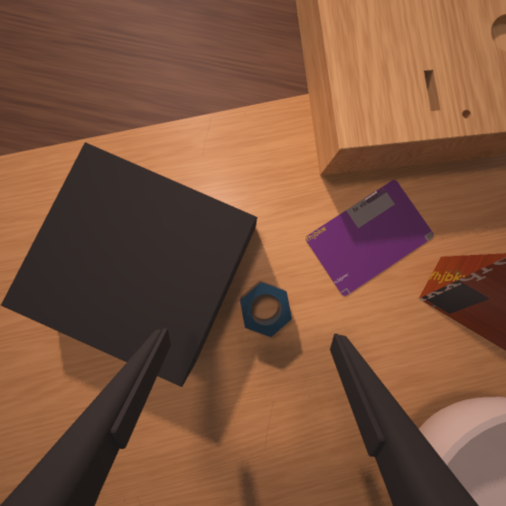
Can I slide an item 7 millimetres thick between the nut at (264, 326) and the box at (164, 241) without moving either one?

Yes.

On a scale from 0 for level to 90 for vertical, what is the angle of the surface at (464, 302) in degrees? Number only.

50

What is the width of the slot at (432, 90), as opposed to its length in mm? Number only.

6

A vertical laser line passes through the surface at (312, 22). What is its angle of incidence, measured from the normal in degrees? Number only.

90

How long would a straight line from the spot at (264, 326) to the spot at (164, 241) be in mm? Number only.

83

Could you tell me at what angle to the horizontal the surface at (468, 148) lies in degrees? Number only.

90

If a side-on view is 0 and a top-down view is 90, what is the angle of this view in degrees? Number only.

86

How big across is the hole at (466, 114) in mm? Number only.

6

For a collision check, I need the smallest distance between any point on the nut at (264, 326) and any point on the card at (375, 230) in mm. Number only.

35

